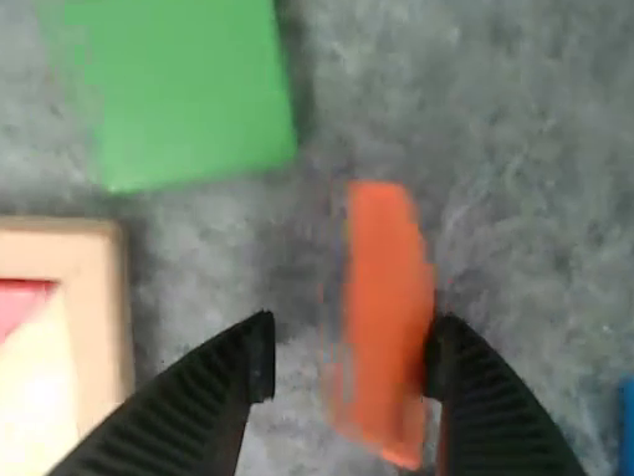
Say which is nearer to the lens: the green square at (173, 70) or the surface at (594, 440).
The green square at (173, 70)
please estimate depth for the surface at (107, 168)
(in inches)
4.1 in
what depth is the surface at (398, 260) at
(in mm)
118 mm
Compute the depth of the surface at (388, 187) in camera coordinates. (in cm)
11.3 cm
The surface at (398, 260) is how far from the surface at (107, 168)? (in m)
0.060 m
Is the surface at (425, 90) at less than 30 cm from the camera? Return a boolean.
True
